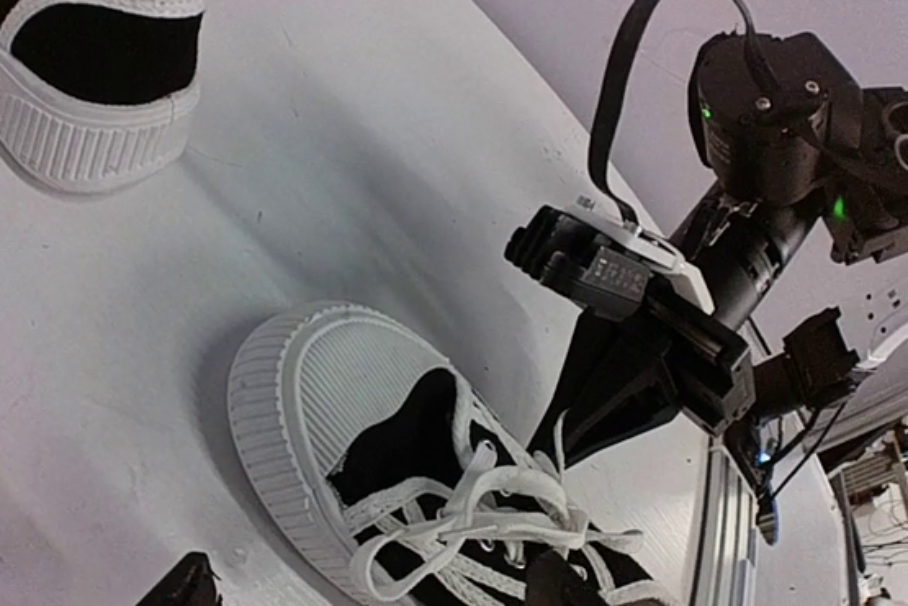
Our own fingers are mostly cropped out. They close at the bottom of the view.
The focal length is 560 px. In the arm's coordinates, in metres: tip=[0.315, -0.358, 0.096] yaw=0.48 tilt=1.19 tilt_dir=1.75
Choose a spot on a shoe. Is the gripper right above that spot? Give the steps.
Shoe: pixel (59, 17)
Where the gripper would land: (211, 600)
Error right in the image ≈ -0.108 m
Error up in the image ≈ 0.139 m
Image right, in the arm's axes = (cos(yaw), sin(yaw)) = (cos(0.48), sin(0.48)) = (0.887, 0.462)
Image up, in the arm's axes = (-sin(yaw), cos(yaw)) = (-0.462, 0.887)
Move = error right × image right + error up × image up = -0.108 × (0.887, 0.462) + 0.139 × (-0.462, 0.887) = (-0.160, 0.073) m
New position = tip + move = (0.315, -0.358) + (-0.160, 0.073) = (0.155, -0.285) m
Length of the move = √((-0.160)² + 0.073²) = 0.176 m
Lined up (within 0.02 m)? 0.176 ≥ 0.02, so no
